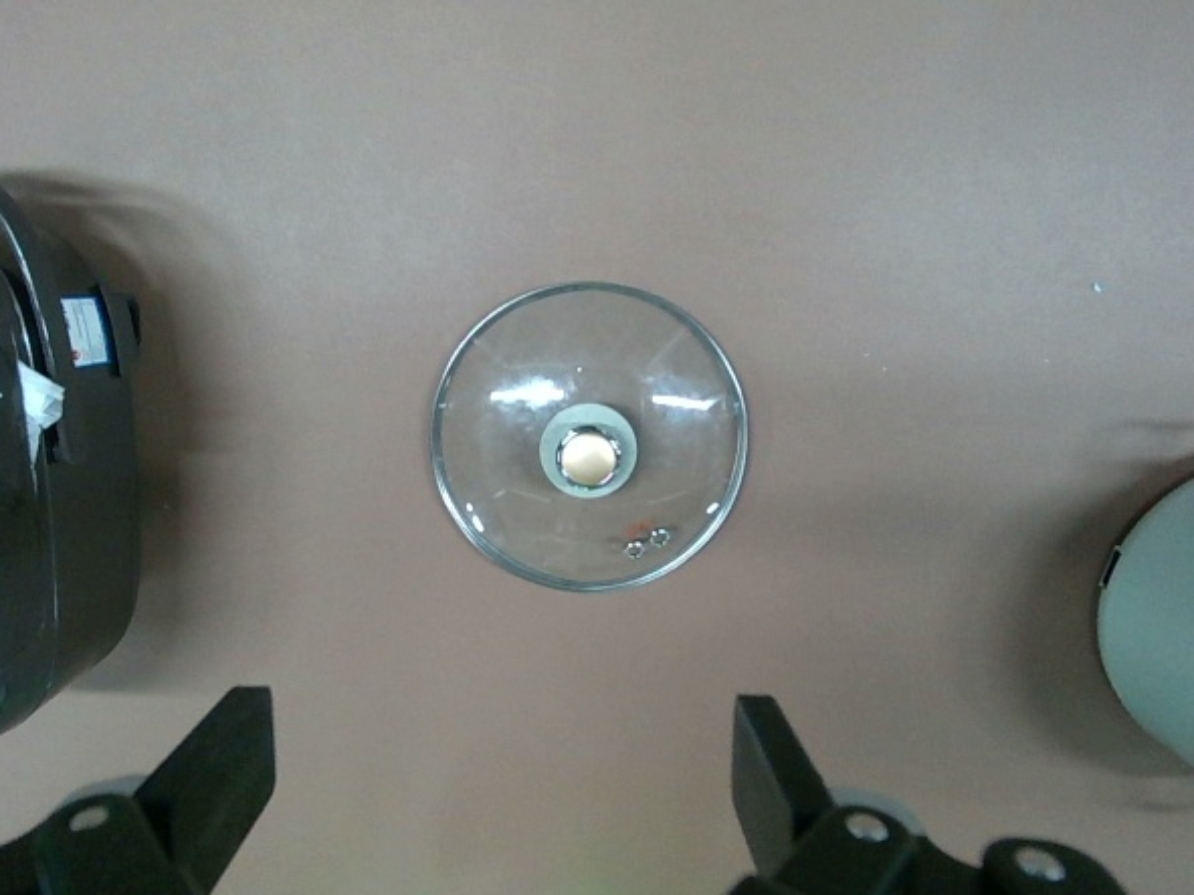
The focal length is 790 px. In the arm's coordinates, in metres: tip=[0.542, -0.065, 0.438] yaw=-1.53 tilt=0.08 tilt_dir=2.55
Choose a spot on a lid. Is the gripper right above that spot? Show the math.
Lid: pixel (590, 417)
Where the gripper would land: (565, 445)
Error right in the picture ≈ 0.018 m
Error up in the picture ≈ 0.018 m
Picture right, in the arm's axes = (cos(yaw), sin(yaw)) = (cos(-1.53), sin(-1.53)) = (0.041, -0.999)
Picture up, in the arm's axes = (-sin(yaw), cos(yaw)) = (0.999, 0.041)
Move = error right · picture right + error up · picture up = 0.018 · (0.041, -0.999) + 0.018 · (0.999, 0.041) = (0.019, -0.017) m
Goal = tip + move = (0.542, -0.065) + (0.019, -0.017) = (0.561, -0.082) m
Distance to move = √(0.019² + (-0.017)²) = 0.025 m
Lined up (within 0.02 m)? 0.025 ≥ 0.02, so no
